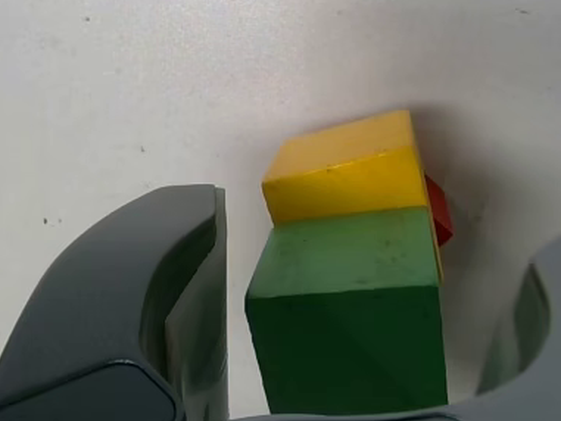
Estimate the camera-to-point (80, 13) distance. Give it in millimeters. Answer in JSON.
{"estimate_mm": 221}

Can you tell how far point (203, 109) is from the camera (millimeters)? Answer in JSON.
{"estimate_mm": 229}

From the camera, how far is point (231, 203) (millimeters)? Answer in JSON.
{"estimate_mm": 244}

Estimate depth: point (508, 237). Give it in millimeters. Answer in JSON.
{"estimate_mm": 233}

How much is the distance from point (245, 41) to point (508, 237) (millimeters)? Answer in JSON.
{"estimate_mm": 125}

